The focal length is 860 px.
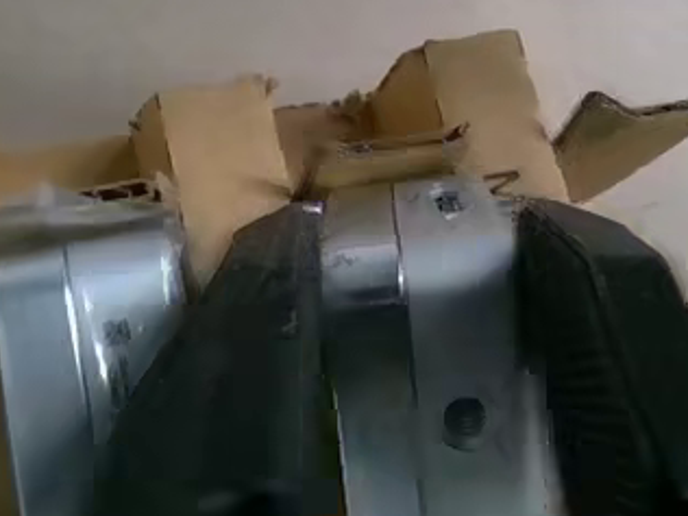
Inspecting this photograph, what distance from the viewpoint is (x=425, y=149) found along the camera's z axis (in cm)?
12.0

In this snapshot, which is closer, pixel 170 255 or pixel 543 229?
pixel 543 229

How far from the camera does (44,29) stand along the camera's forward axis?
162mm

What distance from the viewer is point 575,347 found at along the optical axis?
0.076 meters

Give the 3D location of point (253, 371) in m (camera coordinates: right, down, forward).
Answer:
(-0.007, 0.009, 0.067)

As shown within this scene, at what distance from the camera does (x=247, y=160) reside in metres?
0.121

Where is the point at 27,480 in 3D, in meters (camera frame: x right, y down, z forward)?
(-0.036, 0.025, 0.098)

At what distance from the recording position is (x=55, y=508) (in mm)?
98

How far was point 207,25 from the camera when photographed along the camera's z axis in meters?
0.170

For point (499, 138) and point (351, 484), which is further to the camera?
point (499, 138)

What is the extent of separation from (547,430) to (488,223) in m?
0.023

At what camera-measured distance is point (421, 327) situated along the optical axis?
91mm

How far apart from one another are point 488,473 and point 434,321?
0.060 ft

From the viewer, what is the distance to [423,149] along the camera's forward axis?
12.0 centimetres

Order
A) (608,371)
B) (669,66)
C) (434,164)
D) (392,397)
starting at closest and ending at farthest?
(608,371) → (392,397) → (434,164) → (669,66)

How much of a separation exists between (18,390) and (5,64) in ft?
0.270

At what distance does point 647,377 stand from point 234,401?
3.1 centimetres

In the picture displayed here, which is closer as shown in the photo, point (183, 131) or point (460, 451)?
point (460, 451)

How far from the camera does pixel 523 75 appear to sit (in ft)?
0.443

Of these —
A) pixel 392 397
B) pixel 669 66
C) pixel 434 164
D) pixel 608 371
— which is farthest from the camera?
pixel 669 66

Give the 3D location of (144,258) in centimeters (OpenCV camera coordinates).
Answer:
(-2.5, 0.0, 10.6)

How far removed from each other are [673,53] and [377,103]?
0.283ft
